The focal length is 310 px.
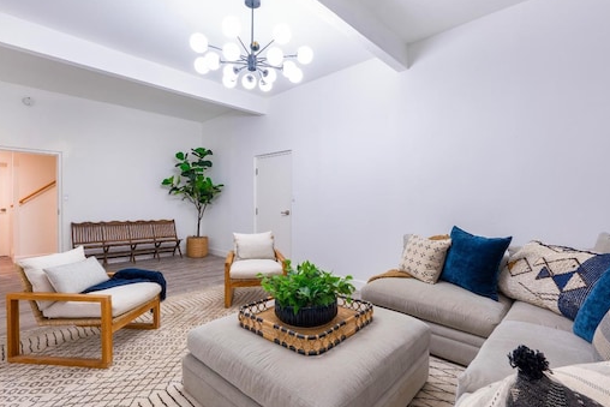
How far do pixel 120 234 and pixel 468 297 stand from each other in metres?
5.68

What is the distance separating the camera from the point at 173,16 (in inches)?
115

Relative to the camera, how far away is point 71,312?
86.0 inches

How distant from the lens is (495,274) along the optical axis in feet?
7.95

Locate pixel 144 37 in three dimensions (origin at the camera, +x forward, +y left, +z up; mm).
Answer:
(3311, 1743, 1799)

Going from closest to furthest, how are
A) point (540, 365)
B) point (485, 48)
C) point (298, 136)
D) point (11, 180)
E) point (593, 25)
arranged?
1. point (540, 365)
2. point (593, 25)
3. point (485, 48)
4. point (298, 136)
5. point (11, 180)

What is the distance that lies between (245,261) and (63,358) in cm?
183

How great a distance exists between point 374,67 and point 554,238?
2.62 m

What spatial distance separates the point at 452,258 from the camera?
2630 millimetres

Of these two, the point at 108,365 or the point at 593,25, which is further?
the point at 593,25

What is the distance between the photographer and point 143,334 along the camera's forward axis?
2.61 m

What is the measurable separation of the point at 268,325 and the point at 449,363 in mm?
1454

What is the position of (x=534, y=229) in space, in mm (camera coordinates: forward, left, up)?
(2764, -2021, -231)

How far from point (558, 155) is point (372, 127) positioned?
6.05ft

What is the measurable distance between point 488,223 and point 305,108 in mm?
2889

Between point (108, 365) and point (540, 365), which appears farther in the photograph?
point (108, 365)

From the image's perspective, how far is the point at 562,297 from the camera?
203 cm

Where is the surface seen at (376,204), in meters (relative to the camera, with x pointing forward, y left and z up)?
(3.82, -0.87, -0.01)

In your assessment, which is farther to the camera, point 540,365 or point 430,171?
point 430,171

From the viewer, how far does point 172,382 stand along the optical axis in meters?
1.95

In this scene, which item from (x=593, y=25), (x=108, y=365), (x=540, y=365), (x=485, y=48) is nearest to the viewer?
(x=540, y=365)

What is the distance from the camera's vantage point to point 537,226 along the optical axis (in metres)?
2.75

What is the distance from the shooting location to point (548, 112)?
106 inches
